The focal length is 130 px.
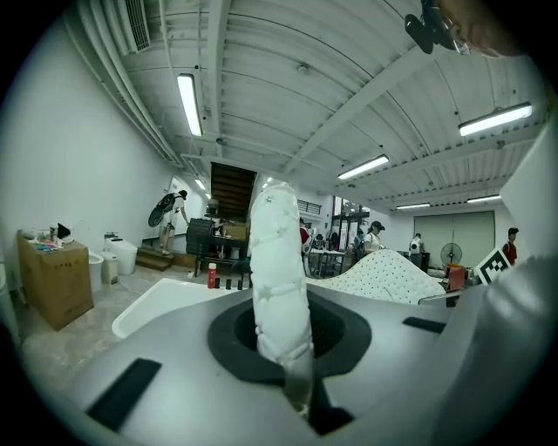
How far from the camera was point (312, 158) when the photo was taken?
2758 mm

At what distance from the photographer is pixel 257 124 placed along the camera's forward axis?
1.916m

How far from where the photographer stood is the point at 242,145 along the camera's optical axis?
2553mm

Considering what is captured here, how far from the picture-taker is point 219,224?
342.6 centimetres

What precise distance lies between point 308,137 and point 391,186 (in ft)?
9.452

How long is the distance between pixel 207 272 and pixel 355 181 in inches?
170.72

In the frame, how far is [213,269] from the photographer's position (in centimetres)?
96.0

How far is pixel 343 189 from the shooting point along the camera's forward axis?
3955mm

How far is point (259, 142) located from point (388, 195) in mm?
4258

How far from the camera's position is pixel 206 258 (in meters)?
2.381

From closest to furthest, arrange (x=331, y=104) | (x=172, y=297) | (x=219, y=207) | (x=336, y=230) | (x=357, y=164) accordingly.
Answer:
(x=172, y=297) < (x=331, y=104) < (x=357, y=164) < (x=219, y=207) < (x=336, y=230)

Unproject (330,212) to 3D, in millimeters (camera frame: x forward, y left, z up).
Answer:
(5255, -2074, 346)

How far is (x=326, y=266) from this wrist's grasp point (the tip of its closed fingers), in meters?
3.831

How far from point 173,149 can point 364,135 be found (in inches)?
150.48

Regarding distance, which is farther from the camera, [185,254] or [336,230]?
[336,230]

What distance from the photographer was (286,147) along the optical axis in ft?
8.204

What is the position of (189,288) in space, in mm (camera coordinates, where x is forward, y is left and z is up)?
(839, 707, -526)

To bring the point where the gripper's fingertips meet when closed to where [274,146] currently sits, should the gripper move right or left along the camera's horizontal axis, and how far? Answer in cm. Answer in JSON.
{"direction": "left", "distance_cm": 14.4}

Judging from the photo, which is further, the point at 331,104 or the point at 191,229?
the point at 191,229

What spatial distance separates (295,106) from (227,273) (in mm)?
3385

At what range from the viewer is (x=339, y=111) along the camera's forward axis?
1.370 m

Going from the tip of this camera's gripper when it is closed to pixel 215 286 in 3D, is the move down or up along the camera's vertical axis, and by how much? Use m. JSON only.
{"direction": "down", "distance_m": 0.488}

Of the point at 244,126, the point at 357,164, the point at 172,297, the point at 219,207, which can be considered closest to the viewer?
the point at 172,297

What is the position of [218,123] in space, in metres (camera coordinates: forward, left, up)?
(1.691, 0.987, 1.558)

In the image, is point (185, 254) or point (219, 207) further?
point (219, 207)

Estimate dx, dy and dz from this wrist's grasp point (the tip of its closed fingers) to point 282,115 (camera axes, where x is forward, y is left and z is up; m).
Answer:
(1.574, -0.011, 1.663)

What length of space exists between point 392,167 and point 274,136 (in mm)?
2590
